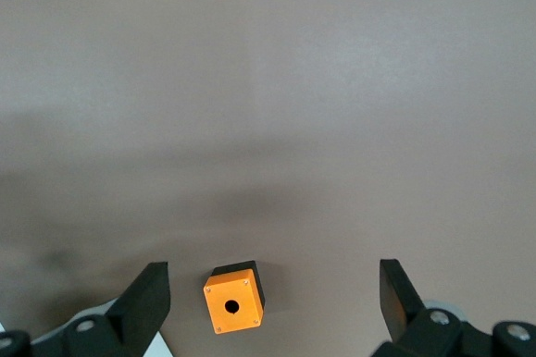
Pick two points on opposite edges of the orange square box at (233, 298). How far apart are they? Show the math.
True span ≈ 9.8 cm
Endpoints: (227, 265), (240, 330)
Apparent span = sqrt((240 - 227)^2 + (330 - 265)^2) = 66 px
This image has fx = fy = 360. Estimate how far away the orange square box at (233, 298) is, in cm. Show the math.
Depth = focal length * true span / apparent span = 360 * 9.8 / 66 = 53.5 cm
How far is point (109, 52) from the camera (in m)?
0.554
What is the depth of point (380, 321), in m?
0.590
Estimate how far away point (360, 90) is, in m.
0.550
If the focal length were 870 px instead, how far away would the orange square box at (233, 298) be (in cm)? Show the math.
Depth = focal length * true span / apparent span = 870 * 9.8 / 66 = 129.2 cm
